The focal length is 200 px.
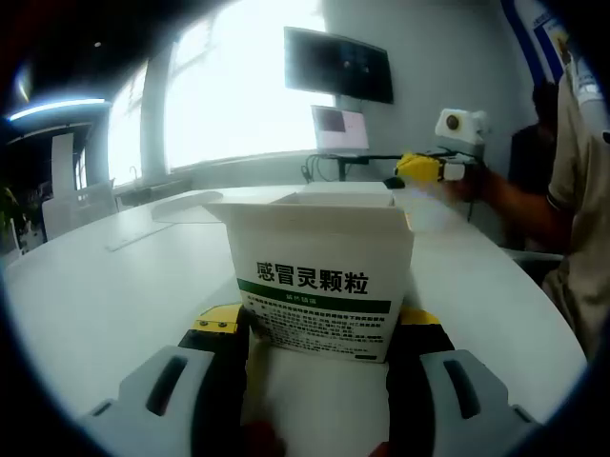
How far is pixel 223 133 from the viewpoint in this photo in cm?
151.4

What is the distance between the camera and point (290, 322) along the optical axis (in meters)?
0.10

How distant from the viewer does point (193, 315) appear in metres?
0.14

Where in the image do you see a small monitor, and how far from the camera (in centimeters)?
(340, 127), 94.1 centimeters

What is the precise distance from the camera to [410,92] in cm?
96.2

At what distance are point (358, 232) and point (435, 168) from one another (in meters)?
0.19

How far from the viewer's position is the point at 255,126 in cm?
145.7

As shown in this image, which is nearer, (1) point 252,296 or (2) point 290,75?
(1) point 252,296

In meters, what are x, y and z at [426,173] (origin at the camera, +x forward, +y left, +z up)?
(0.203, -0.132, 0.064)

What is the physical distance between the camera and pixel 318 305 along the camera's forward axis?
0.09 meters

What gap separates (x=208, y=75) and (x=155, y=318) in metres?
2.13

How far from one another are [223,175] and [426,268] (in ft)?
5.75

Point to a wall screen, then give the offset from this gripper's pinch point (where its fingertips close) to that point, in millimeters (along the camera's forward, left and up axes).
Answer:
[338, 65], offset (702, -141, 935)

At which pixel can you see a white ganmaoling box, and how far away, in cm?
(319, 276), 8.4 cm

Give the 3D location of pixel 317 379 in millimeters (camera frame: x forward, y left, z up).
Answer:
(87, -3, -82)

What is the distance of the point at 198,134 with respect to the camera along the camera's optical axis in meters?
1.54

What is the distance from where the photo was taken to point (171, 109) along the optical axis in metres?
1.45

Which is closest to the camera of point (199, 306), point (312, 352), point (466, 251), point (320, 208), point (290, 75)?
point (320, 208)

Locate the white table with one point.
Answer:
(95, 276)

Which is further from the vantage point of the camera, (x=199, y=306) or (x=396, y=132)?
(x=396, y=132)

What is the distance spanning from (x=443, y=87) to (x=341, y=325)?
1.48 m
